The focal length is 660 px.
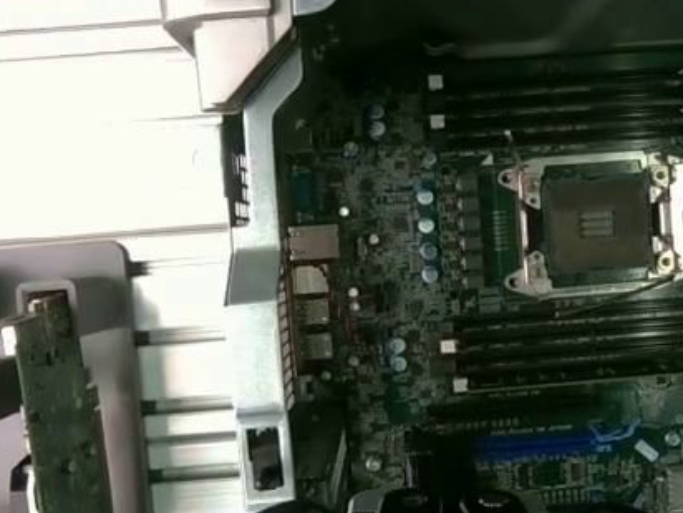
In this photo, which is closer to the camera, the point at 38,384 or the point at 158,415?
the point at 38,384

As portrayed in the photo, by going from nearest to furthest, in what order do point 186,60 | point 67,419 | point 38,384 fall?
point 38,384 → point 67,419 → point 186,60

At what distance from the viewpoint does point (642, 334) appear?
13.35 inches

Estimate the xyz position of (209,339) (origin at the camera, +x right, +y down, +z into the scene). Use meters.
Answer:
(-0.074, 0.047, 0.381)

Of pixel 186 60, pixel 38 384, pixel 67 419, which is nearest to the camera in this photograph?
pixel 38 384

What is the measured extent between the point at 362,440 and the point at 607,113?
221 mm

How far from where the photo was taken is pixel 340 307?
34.8 cm

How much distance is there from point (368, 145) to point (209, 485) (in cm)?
21.4

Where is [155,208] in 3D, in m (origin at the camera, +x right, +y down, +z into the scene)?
(-0.105, -0.027, 0.382)

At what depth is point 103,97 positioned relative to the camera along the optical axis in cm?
38.2

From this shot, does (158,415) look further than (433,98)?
Yes

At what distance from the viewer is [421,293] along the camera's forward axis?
0.350 m

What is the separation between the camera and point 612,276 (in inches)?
13.44

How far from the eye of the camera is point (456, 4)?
25.3cm

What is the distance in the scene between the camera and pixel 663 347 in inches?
13.29

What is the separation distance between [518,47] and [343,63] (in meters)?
0.091

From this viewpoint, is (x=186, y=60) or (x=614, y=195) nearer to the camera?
(x=614, y=195)

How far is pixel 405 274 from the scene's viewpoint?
1.149ft

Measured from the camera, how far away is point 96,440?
358mm

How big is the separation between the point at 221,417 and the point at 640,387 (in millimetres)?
236

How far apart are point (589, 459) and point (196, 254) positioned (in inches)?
9.73

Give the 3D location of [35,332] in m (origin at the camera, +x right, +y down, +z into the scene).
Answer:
(-0.139, 0.035, 0.311)

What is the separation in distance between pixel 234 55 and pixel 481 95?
0.569 feet
